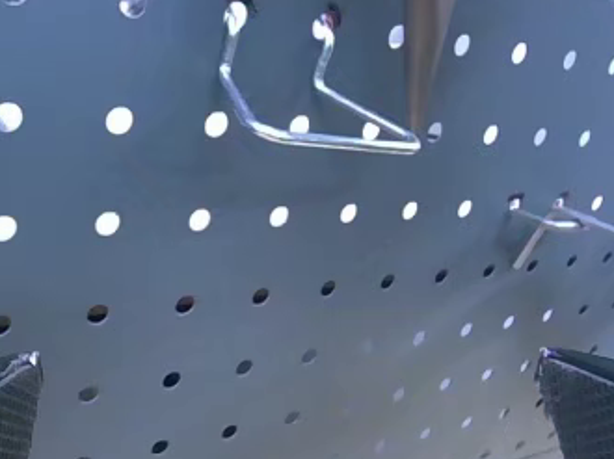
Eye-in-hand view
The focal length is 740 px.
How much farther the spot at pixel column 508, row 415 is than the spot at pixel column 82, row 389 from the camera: 130 mm.
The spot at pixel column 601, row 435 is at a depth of 92 mm.
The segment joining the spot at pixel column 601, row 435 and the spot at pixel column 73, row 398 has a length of 126 mm.
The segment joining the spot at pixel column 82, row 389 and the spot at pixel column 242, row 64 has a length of 87 mm.
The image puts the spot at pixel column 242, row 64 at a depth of 161 mm.
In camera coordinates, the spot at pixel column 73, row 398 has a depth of 174 mm.
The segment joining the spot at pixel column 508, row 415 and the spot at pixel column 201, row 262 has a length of 181 mm.
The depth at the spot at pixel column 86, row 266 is 160 mm.
